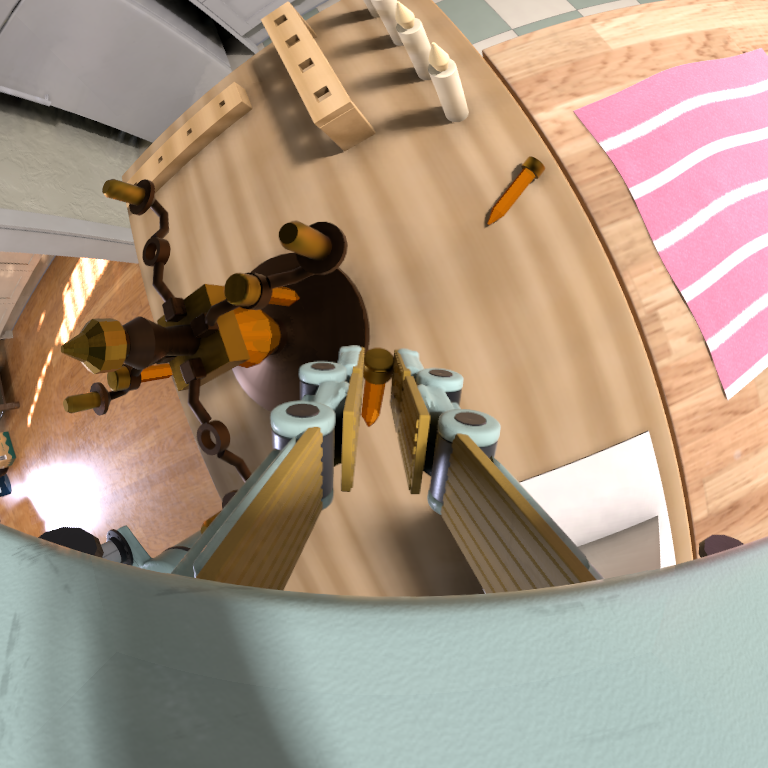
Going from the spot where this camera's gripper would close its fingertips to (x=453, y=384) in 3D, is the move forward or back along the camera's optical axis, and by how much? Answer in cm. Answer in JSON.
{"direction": "back", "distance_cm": 3.4}

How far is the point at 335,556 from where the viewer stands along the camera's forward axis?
400 millimetres

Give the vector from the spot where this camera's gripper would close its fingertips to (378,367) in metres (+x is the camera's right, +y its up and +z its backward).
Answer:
(0.000, 0.012, -0.011)

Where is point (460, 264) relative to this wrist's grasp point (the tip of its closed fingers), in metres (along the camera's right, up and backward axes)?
(0.068, 0.104, -0.122)

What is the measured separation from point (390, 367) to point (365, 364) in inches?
0.53

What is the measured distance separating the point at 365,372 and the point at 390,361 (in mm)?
15

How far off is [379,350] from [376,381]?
0.057 ft

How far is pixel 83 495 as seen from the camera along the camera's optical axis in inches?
84.01

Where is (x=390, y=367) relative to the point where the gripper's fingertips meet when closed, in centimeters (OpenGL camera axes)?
(0.6, 1.2, -1.3)

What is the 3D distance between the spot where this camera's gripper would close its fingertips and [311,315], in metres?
0.168

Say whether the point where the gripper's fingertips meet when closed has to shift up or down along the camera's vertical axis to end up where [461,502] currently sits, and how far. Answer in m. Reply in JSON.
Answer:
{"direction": "down", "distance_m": 0.033}

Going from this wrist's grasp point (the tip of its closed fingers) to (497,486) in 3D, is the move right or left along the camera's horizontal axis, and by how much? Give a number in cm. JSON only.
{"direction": "right", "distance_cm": 3.1}

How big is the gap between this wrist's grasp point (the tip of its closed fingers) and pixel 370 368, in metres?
0.016

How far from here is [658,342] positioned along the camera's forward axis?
0.941 ft

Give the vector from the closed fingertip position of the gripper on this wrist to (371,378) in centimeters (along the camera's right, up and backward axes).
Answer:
(-0.4, 0.6, -1.6)

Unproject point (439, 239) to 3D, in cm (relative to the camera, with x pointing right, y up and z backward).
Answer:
(4.8, 12.5, -32.5)

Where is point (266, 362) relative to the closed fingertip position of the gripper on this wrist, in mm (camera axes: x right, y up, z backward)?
(-107, 23, -160)

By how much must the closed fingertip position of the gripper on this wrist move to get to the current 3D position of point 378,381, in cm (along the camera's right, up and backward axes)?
(0.0, 0.4, -1.7)

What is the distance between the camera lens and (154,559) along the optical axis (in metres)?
0.634

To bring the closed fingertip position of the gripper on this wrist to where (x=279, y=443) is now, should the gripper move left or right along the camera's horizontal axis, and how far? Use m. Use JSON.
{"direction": "left", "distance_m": 0.030}
